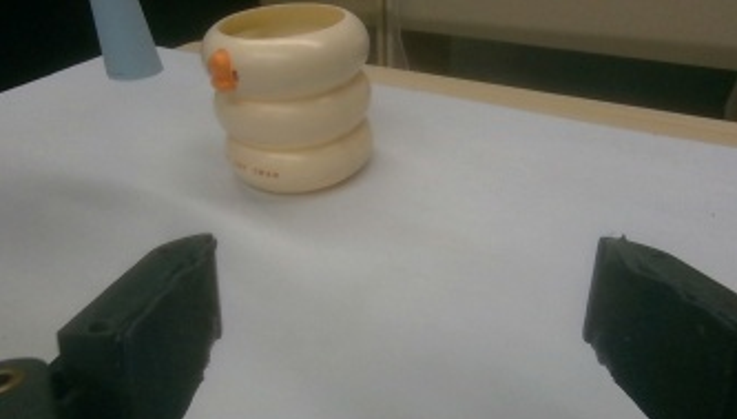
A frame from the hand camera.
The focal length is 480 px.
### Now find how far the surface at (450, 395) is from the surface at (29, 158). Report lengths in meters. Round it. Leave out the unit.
0.37

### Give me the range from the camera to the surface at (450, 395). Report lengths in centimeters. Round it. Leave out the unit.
20

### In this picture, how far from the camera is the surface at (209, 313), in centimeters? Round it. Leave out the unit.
9

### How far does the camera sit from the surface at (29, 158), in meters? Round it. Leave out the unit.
0.37

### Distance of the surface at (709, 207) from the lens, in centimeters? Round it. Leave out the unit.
29

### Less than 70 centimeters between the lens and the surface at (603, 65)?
No

